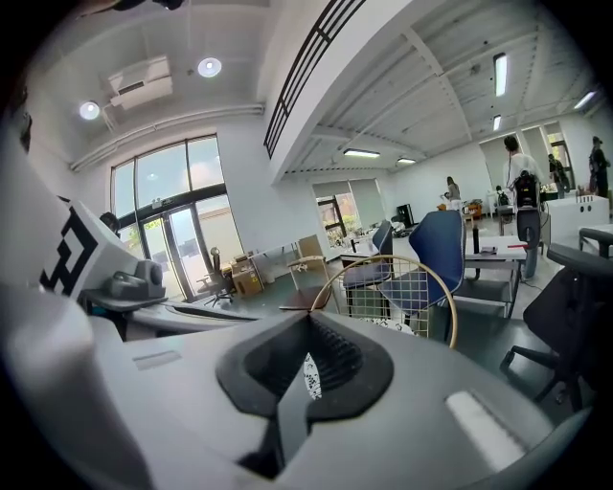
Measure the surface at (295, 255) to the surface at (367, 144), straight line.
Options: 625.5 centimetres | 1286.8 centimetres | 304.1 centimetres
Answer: 304.1 centimetres
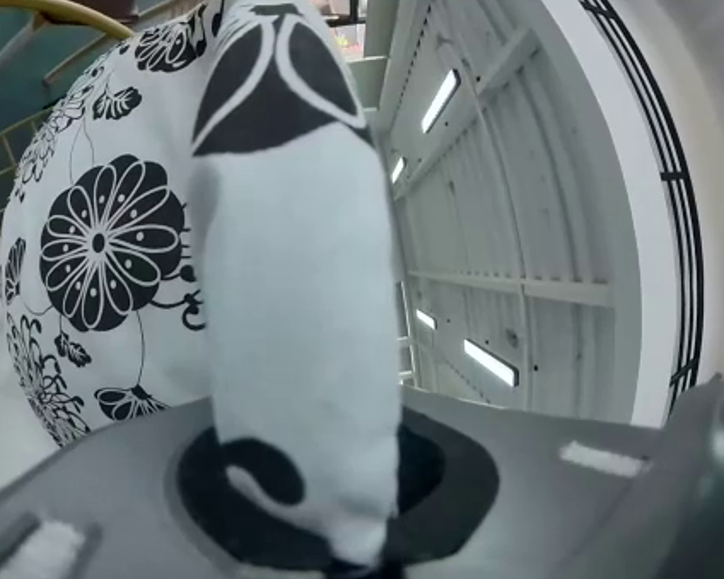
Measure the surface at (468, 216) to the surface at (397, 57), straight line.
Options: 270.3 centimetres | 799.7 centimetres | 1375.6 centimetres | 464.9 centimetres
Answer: 270.3 centimetres
